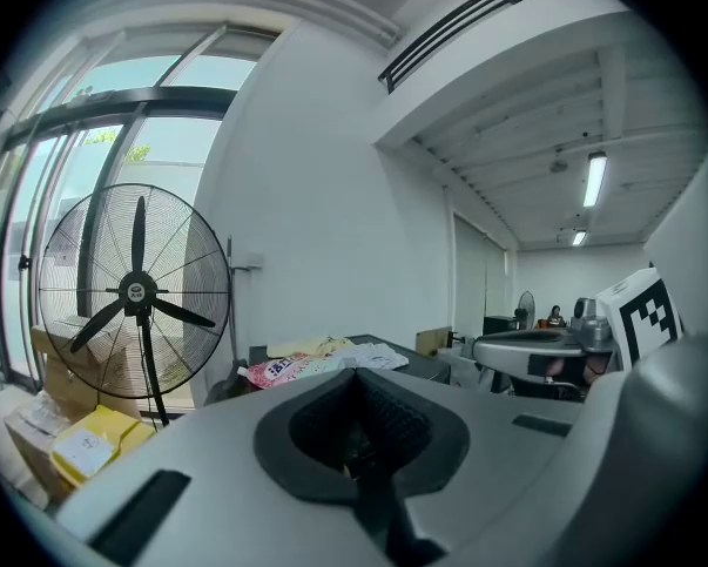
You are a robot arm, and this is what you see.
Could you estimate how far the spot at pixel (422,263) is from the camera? Along the camera's viewing axis, the spot at pixel (422,263) is 5.3 feet out.
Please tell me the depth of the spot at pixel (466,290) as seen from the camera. The camera's distance to the spot at pixel (466,290) comes out to 7.9 feet.
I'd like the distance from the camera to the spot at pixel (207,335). The z-distance from the camera to the spot at pixel (207,335) is 2.0 feet.
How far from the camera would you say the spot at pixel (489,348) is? The spot at pixel (489,348) appears at a camera distance of 0.5 feet.
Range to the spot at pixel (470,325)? The depth of the spot at pixel (470,325) is 8.2 feet.
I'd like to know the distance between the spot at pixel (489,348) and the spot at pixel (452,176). distance from the spot at pixel (489,348) to the spot at pixel (452,176) is roughly 8.3 feet
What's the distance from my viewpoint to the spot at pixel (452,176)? The estimated depth of the spot at pixel (452,176) from the camera is 6.3 feet.
